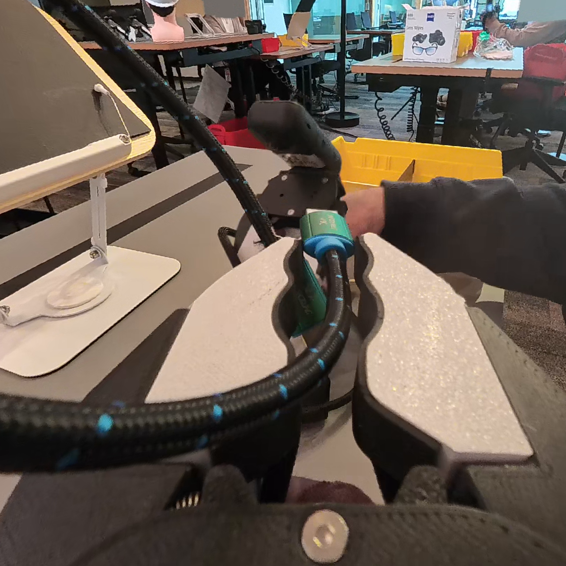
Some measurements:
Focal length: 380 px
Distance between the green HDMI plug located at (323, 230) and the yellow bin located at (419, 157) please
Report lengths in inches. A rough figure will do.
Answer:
Estimated: 23 in.
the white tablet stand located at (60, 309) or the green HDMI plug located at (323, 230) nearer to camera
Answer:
The green HDMI plug is closer.
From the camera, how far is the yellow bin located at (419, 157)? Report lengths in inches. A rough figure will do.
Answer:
The camera is 25 in from the yellow bin located at (419, 157).
